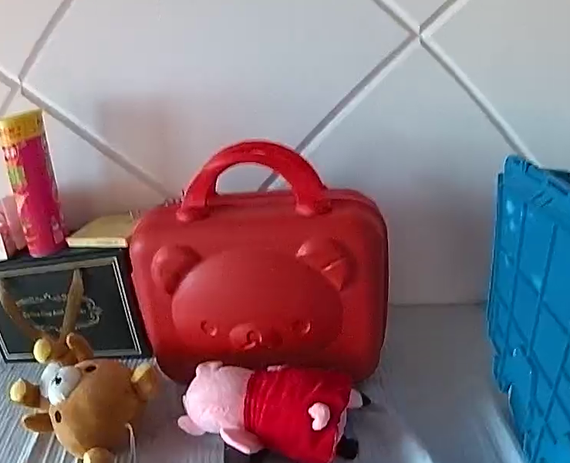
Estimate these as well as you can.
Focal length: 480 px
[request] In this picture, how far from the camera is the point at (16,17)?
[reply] About 60.4 centimeters.
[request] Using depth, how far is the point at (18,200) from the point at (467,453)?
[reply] That's roughly 65.0 centimeters.
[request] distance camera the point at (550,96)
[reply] Close to 63.6 centimeters.
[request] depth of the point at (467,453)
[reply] 44.7 centimeters.
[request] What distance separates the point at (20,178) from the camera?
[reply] The camera is 57.2 centimeters from the point at (20,178).
